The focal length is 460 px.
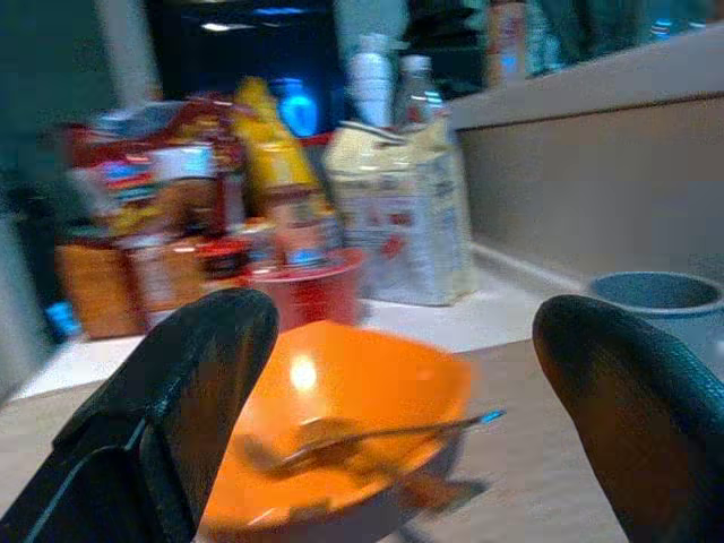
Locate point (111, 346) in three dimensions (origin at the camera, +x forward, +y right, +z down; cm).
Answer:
(55.6, -31.2, 9.5)

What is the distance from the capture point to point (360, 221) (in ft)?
1.850

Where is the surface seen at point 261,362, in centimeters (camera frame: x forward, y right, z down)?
(9.8, -2.2, 2.0)

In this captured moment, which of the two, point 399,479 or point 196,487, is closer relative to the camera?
point 196,487

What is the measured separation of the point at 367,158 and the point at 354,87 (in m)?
0.229

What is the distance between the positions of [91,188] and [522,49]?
54.6cm

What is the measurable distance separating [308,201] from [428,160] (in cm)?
13.7

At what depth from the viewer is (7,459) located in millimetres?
349

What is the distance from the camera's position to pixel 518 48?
551 millimetres

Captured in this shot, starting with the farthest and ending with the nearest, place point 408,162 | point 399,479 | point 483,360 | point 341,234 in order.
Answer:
point 341,234, point 408,162, point 483,360, point 399,479

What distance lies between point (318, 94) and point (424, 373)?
1.764 feet

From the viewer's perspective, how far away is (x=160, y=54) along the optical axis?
649 millimetres

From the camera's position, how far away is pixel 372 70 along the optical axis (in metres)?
0.717

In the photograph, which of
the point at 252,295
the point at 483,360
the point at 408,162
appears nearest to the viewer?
the point at 252,295

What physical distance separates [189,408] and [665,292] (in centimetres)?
36.8

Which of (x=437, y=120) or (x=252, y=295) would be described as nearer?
(x=252, y=295)

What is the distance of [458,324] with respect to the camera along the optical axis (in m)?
0.497

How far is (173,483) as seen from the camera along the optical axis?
0.063 m

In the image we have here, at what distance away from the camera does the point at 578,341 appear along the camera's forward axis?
85 mm

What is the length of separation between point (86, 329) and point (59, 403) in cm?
16.4

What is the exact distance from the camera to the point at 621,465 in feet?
0.244

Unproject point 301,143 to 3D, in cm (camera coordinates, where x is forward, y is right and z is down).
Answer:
(63.5, -8.9, -17.6)

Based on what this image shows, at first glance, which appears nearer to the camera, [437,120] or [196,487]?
[196,487]
